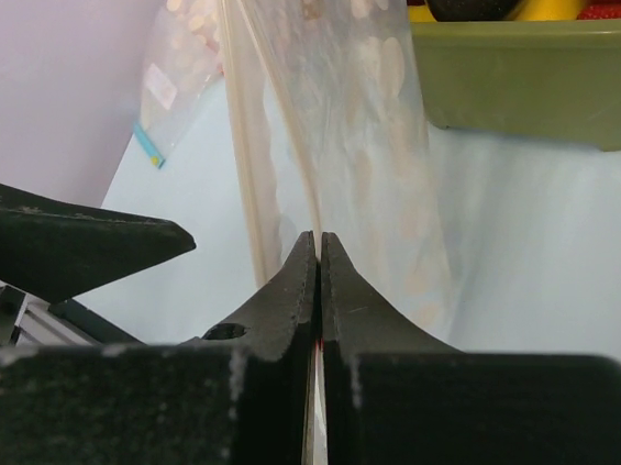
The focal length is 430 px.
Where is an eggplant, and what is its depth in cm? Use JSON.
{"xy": [451, 1], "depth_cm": 28.4}
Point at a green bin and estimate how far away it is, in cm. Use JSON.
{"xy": [566, 80], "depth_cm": 28.5}
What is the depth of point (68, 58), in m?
0.66
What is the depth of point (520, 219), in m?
0.39
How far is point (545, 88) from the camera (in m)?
0.30
